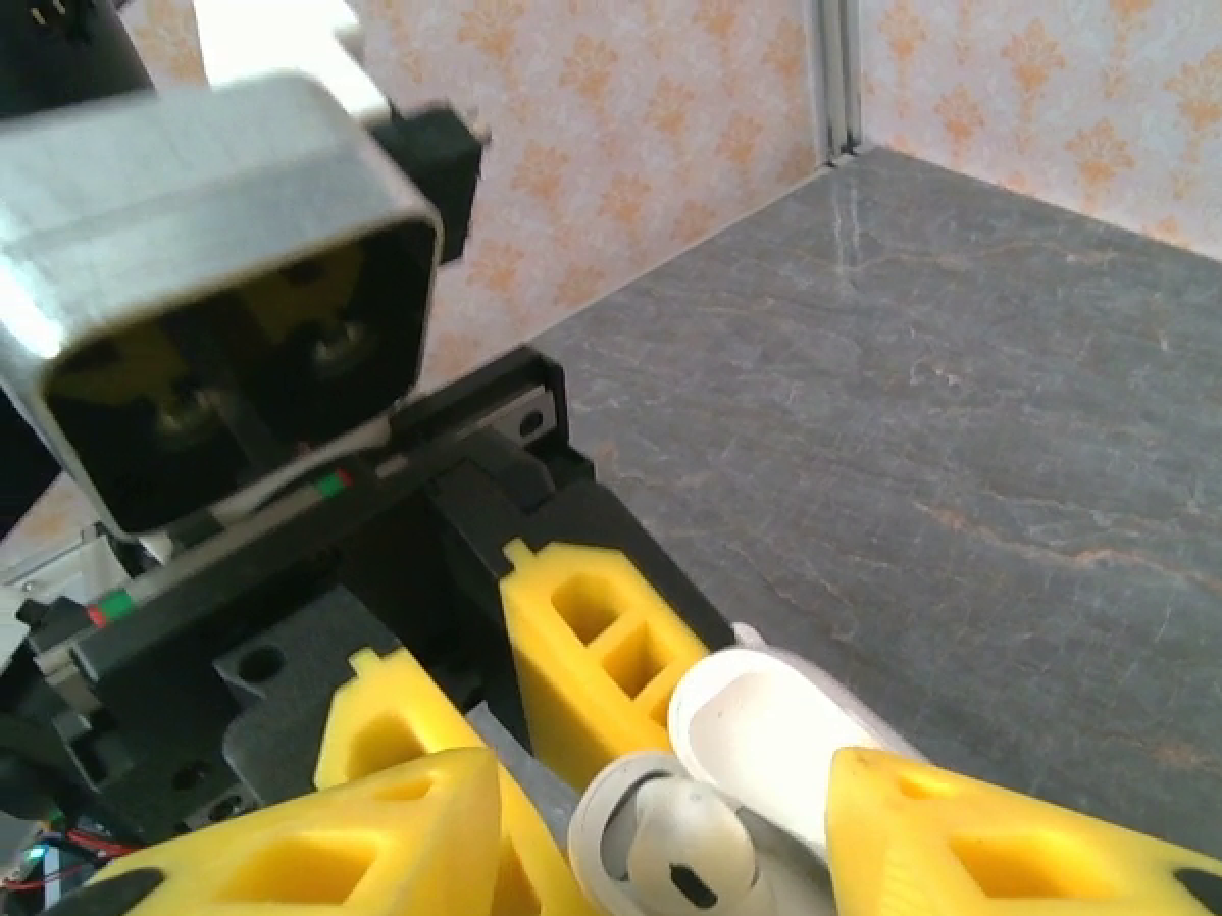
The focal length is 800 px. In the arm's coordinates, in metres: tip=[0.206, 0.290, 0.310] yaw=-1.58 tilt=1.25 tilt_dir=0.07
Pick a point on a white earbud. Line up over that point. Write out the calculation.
White earbud: pixel (690, 861)
Where the gripper would land: (682, 819)
Error right in the image ≈ 0.001 m
Error up in the image ≈ -0.005 m
Image right, in the arm's axes = (cos(yaw), sin(yaw)) = (cos(-1.58), sin(-1.58)) = (-0.009, -1.000)
Image up, in the arm's axes = (-sin(yaw), cos(yaw)) = (1.000, -0.009)
Move = error right × image right + error up × image up = 0.001 × (-0.009, -1.000) + (-0.005) × (1.000, -0.009) = (-0.005, -0.001) m
Goal = tip + move = (0.206, 0.290) + (-0.005, -0.001) = (0.201, 0.289) m
Distance to move = √((-0.005)² + (-0.001)²) = 0.005 m
Already lined up (within 0.02 m)? 0.005 < 0.02, so yes
